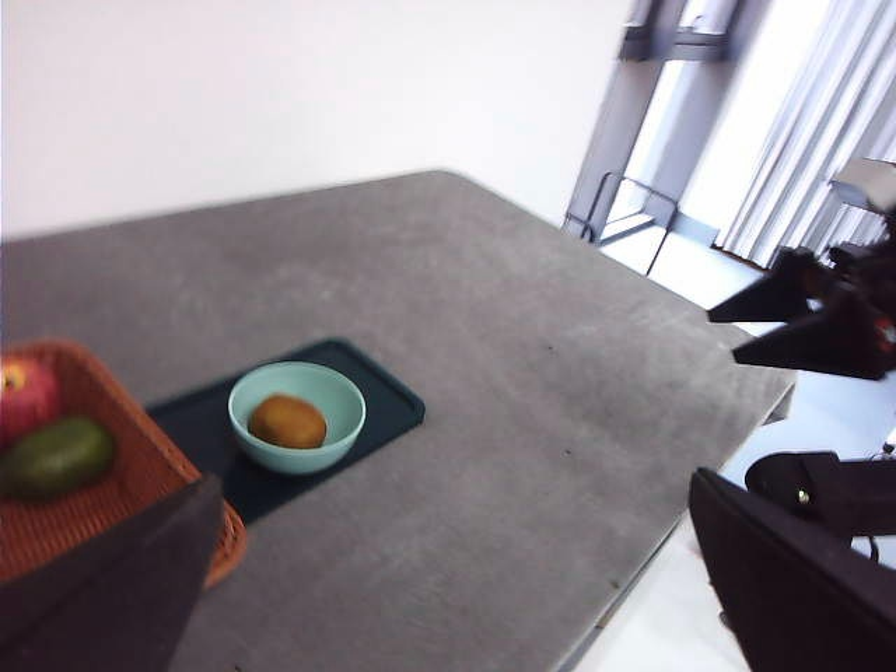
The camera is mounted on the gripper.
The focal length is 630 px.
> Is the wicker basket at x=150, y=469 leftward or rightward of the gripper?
I'm going with left.
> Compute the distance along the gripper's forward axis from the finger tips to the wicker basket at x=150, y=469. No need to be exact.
Around 32 cm to go.
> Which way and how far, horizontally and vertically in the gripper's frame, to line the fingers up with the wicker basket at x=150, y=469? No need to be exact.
It's 24 cm to the left and 20 cm down.
